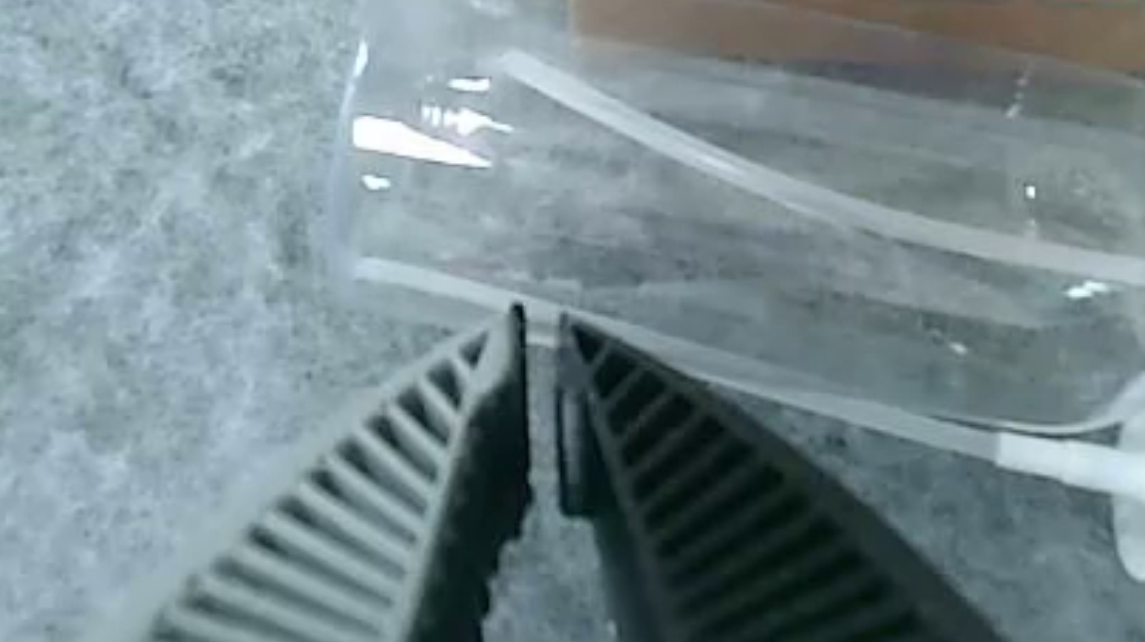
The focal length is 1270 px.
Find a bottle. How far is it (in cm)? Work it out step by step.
Position in the image: (815, 207)
Opposite edges: (874, 399), (944, 41)
Size in the image = sqrt((944 - 874)**2 + (399 - 41)**2) = 365 px
Physical size ~ 4.4 cm
Distance = focal length * physical size / size in the image = 1270 * 4.4 / 365 = 15.3 cm
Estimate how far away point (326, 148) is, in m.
0.165
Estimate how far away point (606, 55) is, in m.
0.156
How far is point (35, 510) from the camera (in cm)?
14.9
